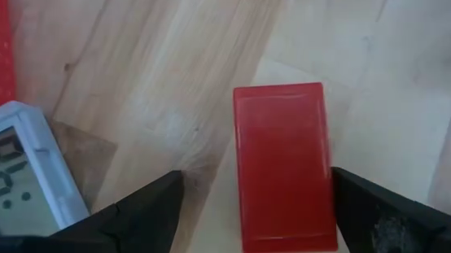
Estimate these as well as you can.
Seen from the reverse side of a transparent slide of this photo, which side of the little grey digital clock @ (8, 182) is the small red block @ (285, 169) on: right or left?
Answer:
left
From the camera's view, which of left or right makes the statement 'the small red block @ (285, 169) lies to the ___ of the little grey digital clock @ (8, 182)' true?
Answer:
right
